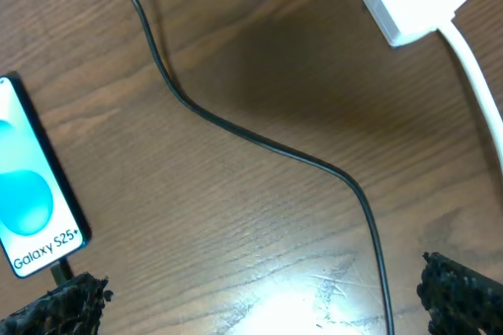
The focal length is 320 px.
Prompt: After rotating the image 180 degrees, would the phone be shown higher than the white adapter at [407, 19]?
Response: yes

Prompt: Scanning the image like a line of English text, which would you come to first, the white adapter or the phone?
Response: the phone

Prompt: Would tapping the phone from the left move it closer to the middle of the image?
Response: yes

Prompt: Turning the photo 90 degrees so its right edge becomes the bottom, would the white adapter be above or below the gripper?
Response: below

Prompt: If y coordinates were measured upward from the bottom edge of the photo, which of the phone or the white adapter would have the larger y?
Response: the white adapter

